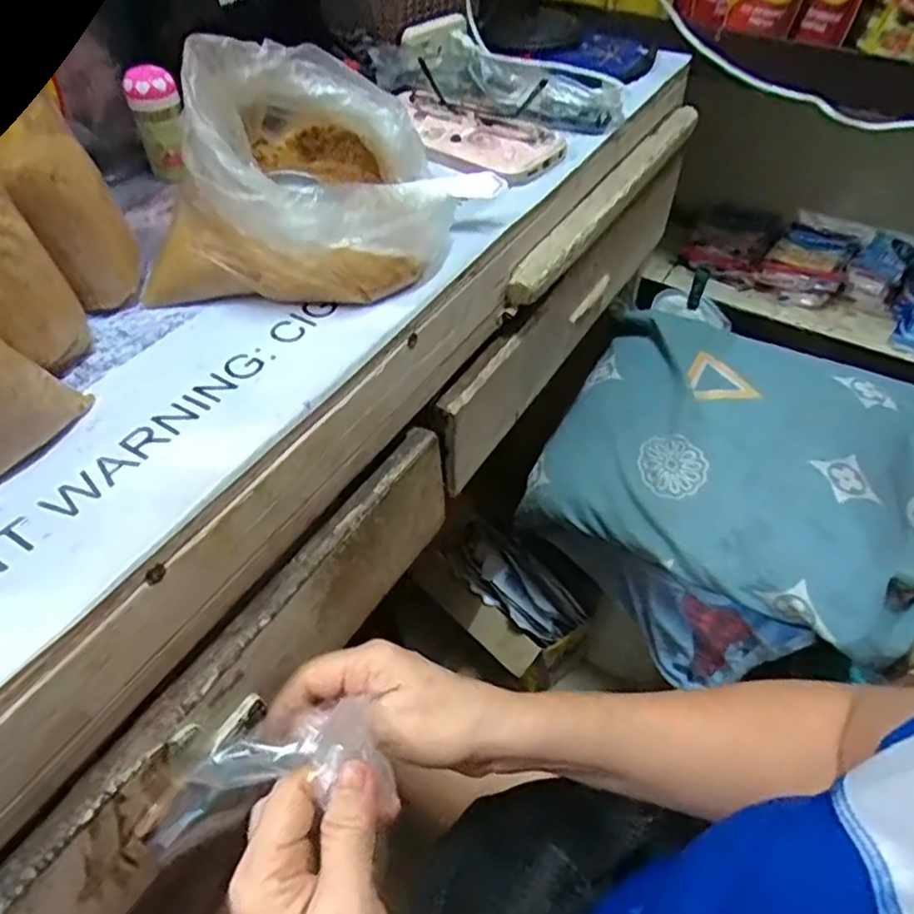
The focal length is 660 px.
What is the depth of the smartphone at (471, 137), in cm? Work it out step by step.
Opposite edges: (397, 98), (566, 145)
True span parallel to the image plane: about 14.4 cm
Span in pixels = sqrt((566 - 397)^2 + (145 - 98)^2) = 175 px
Distance from the camera = focal length * true span / span in pixels = 660 * 14.4 / 175 = 54.3 cm
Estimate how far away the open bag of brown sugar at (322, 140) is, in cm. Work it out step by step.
Opposite edges: (177, 188), (501, 188)
True span parallel to the image plane: about 19.6 cm
Span in pixels = 501 - 177 = 324 px
Distance from the camera = focal length * true span / span in pixels = 660 * 19.6 / 324 = 39.9 cm
